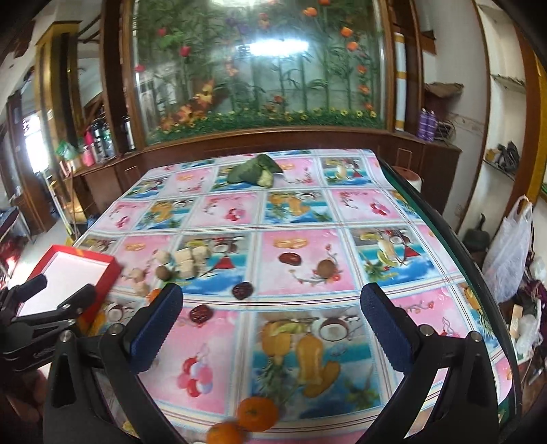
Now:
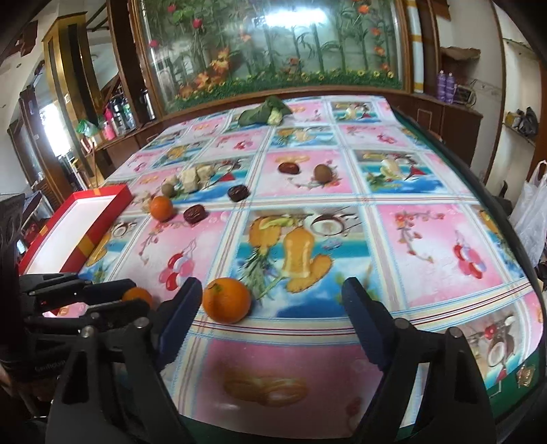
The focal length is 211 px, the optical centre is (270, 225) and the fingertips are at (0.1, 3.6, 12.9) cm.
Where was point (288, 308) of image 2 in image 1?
[307, 411]
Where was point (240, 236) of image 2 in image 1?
[253, 343]
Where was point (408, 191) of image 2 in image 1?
[403, 280]
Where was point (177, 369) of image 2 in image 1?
out of view
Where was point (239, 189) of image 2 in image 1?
[243, 288]
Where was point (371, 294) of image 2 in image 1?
[372, 392]
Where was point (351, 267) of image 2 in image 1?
[356, 370]
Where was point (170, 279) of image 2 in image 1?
[190, 385]
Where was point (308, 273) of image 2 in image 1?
[321, 380]
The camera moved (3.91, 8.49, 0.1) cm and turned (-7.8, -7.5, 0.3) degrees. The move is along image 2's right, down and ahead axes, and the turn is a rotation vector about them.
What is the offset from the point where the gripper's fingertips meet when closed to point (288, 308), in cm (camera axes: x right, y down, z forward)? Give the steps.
In image 1: (307, 411)
Lens distortion: too large to triangulate
Estimated depth: about 14.4 cm
Right of the camera: about 1.2 cm
Down from the camera: about 6.0 cm
From the fingertips = (right, down, depth) - fingertips = (1.2, 6.0, 14.4) - (0.1, 3.6, 12.9) = (1.1, 2.4, 1.5) cm
Would the fingertips close on that exact spot? no
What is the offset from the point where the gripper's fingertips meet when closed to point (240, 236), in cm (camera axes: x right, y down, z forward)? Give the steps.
In image 1: (253, 343)
Lens distortion: too large to triangulate
Estimated depth: about 21.0 cm
Right of the camera = (x - centre x) * depth / focal length = (240 - 270) * 21.0 / 211 = -3.0 cm
Down from the camera = (y - centre y) * depth / focal length = (236 - 225) * 21.0 / 211 = 1.1 cm
From the fingertips = (right, down, depth) - fingertips = (-3.0, 1.1, 21.0) - (0.1, 3.6, 12.9) = (-3.1, -2.5, 8.1) cm
Would the fingertips close on that exact spot? no
